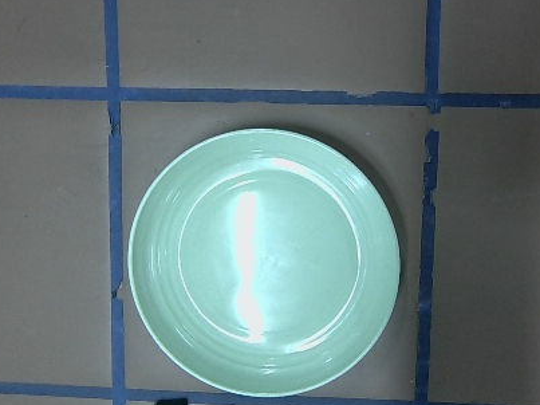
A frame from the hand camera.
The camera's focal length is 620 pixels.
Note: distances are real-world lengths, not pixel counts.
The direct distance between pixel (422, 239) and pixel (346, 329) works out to 0.091 meters.
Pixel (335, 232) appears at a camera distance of 0.473 meters.
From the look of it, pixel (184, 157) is 0.471 meters from the camera.
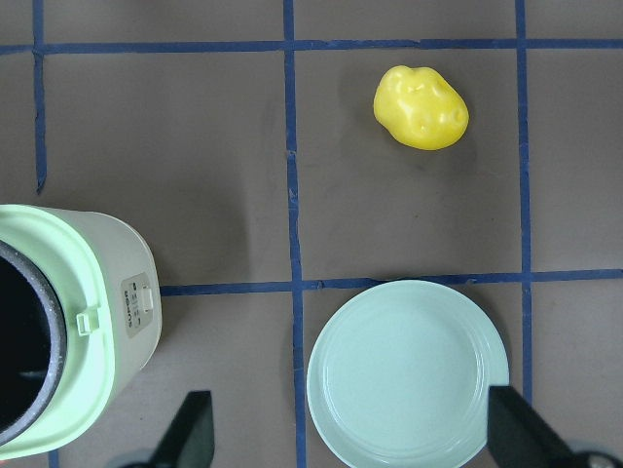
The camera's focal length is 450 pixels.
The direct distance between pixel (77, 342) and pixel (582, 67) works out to 0.520 meters.
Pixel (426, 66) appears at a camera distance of 0.455 meters.
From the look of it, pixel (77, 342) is 0.279 meters from the camera.
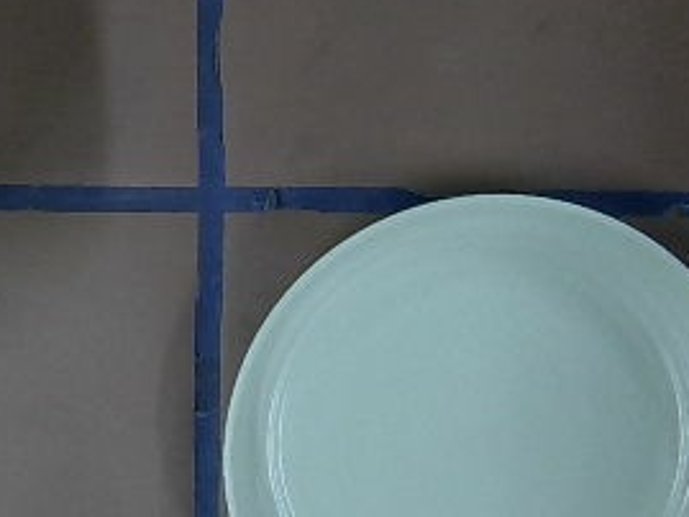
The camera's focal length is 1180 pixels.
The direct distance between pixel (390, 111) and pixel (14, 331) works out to 0.170 meters.
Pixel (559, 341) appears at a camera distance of 0.466 meters.
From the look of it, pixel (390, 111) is 0.456 meters from the camera.
